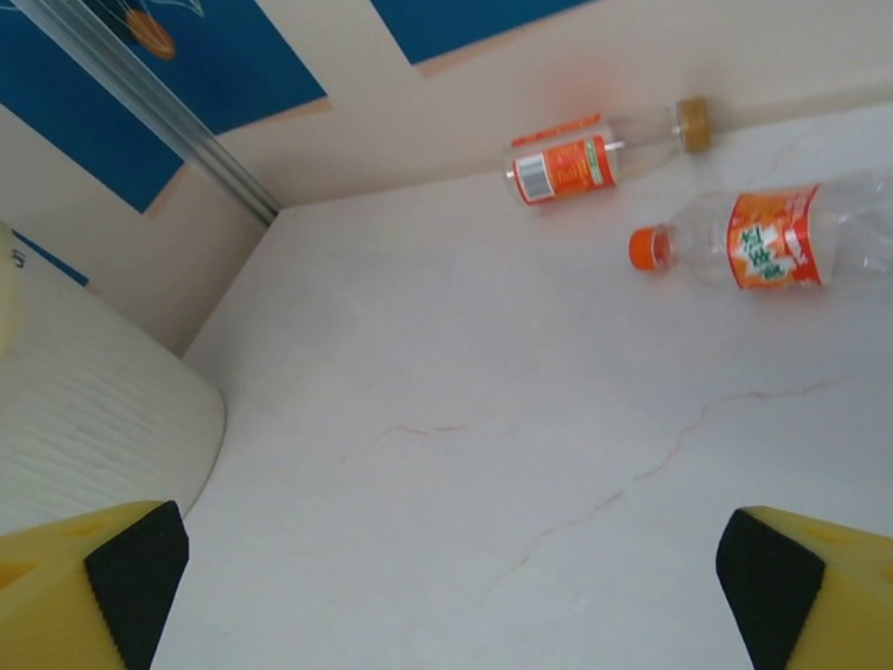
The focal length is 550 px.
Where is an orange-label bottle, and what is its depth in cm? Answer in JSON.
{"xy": [768, 243], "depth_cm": 29.8}
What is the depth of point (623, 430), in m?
0.332
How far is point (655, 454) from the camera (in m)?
0.314
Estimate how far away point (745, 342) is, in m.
0.323
